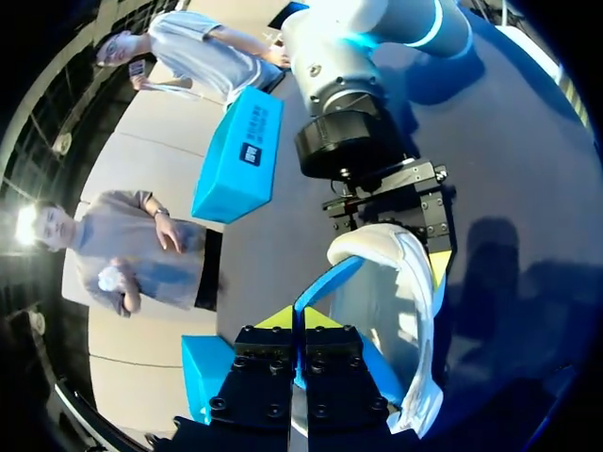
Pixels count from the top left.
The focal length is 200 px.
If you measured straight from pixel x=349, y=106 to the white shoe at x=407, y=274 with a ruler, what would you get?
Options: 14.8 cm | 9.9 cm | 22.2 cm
14.8 cm
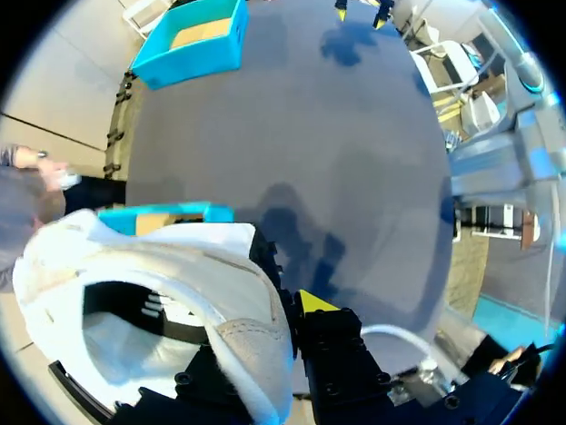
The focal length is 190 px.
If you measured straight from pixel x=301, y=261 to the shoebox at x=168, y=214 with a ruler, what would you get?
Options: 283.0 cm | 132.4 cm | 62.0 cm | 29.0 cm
29.0 cm
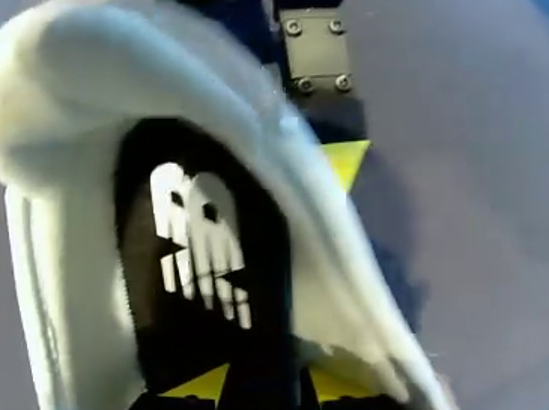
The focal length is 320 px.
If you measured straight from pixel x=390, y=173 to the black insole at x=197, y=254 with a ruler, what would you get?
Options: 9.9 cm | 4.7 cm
9.9 cm
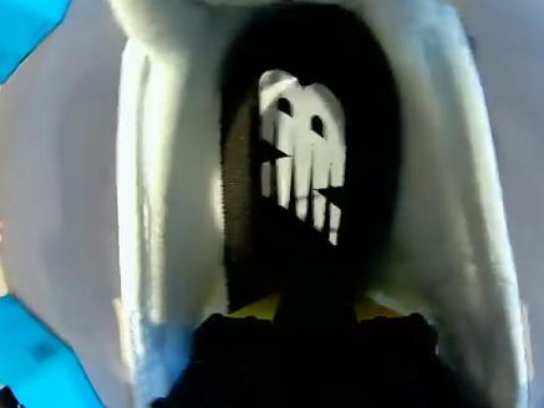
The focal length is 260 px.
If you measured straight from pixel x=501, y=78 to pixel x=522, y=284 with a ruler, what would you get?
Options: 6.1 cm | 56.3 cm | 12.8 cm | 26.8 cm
12.8 cm
